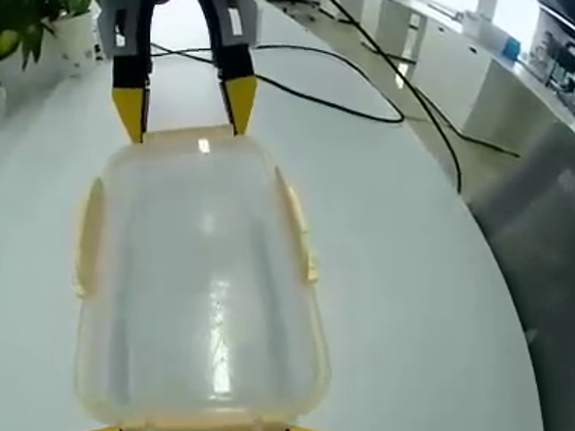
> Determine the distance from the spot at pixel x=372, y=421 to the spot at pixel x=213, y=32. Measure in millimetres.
approx 267 mm
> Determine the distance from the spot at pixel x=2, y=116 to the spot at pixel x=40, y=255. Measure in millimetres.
approx 348 mm
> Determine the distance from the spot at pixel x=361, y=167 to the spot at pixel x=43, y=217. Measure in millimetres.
approx 318 mm
